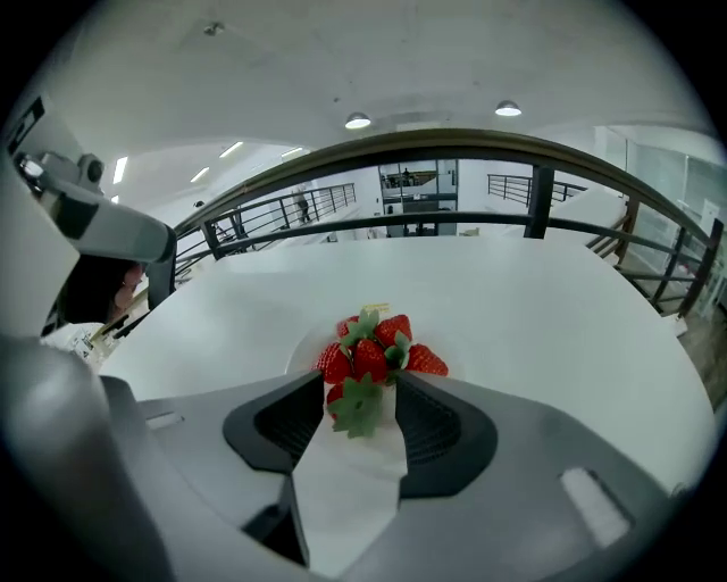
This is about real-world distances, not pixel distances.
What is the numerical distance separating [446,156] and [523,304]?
0.402 m

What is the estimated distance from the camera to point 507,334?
0.142 metres

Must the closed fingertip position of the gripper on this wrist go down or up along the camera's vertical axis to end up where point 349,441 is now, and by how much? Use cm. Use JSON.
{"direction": "down", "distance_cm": 5.6}

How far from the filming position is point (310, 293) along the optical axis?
0.871 ft

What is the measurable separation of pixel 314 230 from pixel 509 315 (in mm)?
587

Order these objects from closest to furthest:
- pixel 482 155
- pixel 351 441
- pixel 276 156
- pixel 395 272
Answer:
pixel 351 441
pixel 395 272
pixel 482 155
pixel 276 156

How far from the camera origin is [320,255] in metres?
0.397

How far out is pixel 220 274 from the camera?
1.431ft

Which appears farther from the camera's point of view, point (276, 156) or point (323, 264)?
point (276, 156)

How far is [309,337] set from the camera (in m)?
0.184

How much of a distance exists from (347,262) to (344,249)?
73 mm

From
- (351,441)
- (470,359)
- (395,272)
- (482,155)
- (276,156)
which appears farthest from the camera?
(276,156)

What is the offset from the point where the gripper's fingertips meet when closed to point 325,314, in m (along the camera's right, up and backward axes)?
(-0.043, 0.018, -0.114)

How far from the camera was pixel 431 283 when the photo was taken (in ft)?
0.772

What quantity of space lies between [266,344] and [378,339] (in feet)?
0.467

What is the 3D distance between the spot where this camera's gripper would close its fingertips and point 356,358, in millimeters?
7

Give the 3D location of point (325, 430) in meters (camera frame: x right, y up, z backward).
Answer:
(-0.029, -0.108, -0.106)

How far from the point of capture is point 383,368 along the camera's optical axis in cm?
10.9

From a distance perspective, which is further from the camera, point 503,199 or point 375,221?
point 503,199

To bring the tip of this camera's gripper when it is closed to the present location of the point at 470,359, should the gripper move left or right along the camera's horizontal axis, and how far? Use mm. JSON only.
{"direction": "right", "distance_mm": 103}

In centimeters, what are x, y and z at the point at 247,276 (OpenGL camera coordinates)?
(-28.8, 2.8, -37.7)

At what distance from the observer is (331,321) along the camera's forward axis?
0.669 ft

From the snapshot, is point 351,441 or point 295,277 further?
point 295,277

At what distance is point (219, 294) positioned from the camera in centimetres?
32.4

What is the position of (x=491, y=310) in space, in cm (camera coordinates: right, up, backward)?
(14.9, -2.7, -17.2)

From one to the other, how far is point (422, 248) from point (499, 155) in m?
0.347

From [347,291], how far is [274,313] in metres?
0.114
